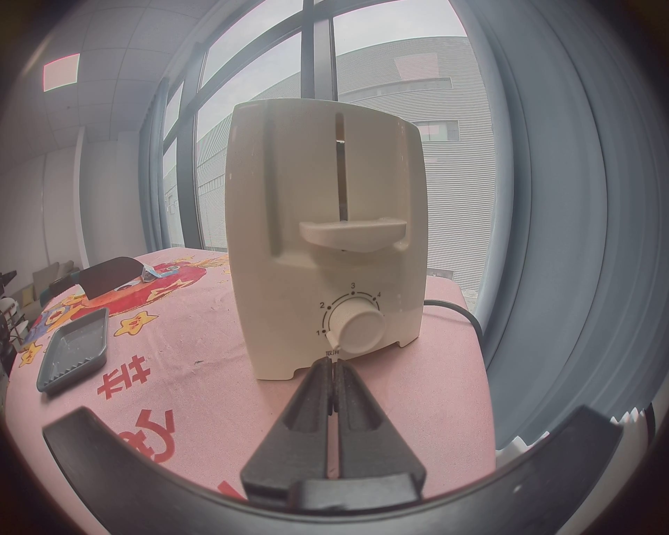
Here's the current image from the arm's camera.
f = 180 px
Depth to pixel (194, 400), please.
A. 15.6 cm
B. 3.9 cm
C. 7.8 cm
C

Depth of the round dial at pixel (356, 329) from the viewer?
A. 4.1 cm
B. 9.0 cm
B

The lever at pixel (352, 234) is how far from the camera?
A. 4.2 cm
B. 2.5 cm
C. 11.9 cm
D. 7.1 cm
D

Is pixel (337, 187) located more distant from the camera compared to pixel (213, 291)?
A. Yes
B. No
B

